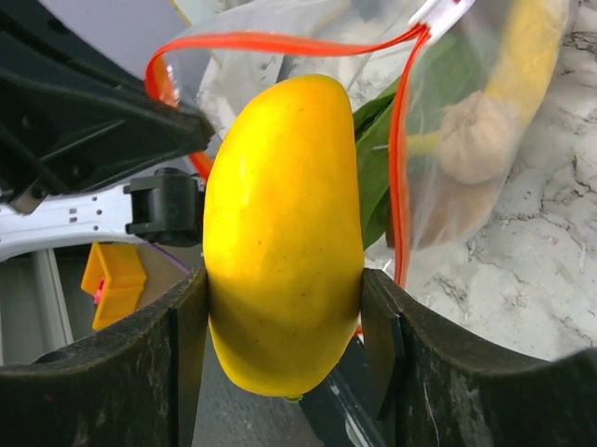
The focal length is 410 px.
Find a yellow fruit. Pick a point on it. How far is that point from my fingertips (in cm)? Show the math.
Where the fingertips would meet: at (288, 276), depth ~ 14.9 cm
Yellow fruit: at (283, 255), depth ~ 12.9 cm
Ahead = object depth - fingertip depth = 12.9 - 14.9 = -2.0 cm
Right of the fingertips ~ -0.1 cm
Down from the fingertips ~ -0.9 cm
Distance = sqrt(ahead**2 + right**2 + down**2) = sqrt((-2.0)**2 + (-0.1)**2 + (-0.9)**2) = 2.2 cm
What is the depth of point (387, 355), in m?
0.099
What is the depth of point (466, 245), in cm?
32.7
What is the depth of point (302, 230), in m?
0.130
